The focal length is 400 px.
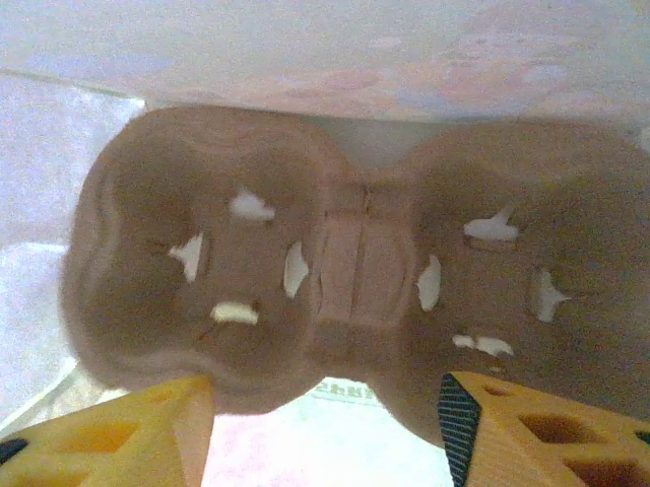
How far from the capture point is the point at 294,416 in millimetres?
211

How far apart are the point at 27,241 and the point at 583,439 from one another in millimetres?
252

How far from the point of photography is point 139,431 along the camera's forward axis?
0.216 feet

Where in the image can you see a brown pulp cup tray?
[335,264]

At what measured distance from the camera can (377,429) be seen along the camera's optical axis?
0.20 metres

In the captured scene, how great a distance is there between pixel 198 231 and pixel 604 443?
0.17m

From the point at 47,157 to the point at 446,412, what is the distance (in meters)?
0.21

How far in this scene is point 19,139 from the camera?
7.85 inches

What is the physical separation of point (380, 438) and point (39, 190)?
218 mm

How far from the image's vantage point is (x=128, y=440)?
63 mm

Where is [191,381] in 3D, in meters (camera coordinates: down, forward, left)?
(0.029, 0.084, 0.027)

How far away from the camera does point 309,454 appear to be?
0.705 ft

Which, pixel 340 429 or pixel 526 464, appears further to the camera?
pixel 340 429

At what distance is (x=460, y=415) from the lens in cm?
8.0

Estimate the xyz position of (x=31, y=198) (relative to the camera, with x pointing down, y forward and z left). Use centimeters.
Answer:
(-2.4, 20.6, 15.0)

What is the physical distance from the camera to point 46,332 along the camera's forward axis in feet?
0.74

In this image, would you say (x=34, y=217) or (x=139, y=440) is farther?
(x=34, y=217)
